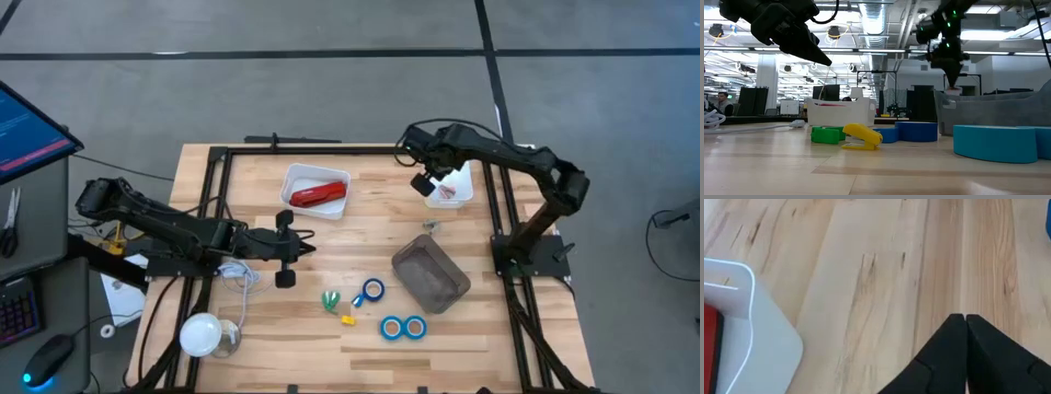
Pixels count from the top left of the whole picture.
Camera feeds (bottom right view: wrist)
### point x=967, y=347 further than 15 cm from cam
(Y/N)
N.

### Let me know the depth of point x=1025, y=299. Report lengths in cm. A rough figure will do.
25 cm.

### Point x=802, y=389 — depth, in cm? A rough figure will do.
27 cm.

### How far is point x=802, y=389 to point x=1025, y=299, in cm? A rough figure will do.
17 cm.

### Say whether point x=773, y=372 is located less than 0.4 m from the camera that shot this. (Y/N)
Y.

